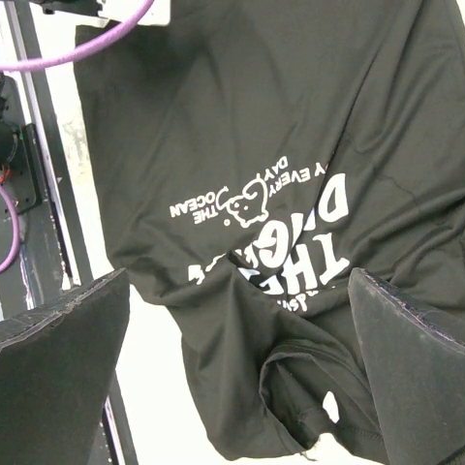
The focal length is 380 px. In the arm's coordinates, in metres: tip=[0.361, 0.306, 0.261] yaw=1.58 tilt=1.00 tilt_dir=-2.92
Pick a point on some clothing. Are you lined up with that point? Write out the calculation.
Clothing: pixel (282, 144)
Where the gripper would land, going straight down: (325, 271)
Offset right in the image: about -0.044 m
Offset up in the image: about 0.132 m
Image right, in the arm's axes = (cos(yaw), sin(yaw)) = (cos(1.58), sin(1.58)) = (-0.009, 1.000)
Image up, in the arm's axes = (-sin(yaw), cos(yaw)) = (-1.000, -0.009)
Move = offset right * image right + offset up * image up = -0.044 * (-0.009, 1.000) + 0.132 * (-1.000, -0.009) = (-0.132, -0.045) m
Goal = tip + move = (0.361, 0.306) + (-0.132, -0.045) = (0.229, 0.261) m
Length of the move = sqrt((-0.132)^2 + (-0.045)^2) = 0.139 m
Lined up (within 0.02 m)? 0.139 >= 0.02, so no
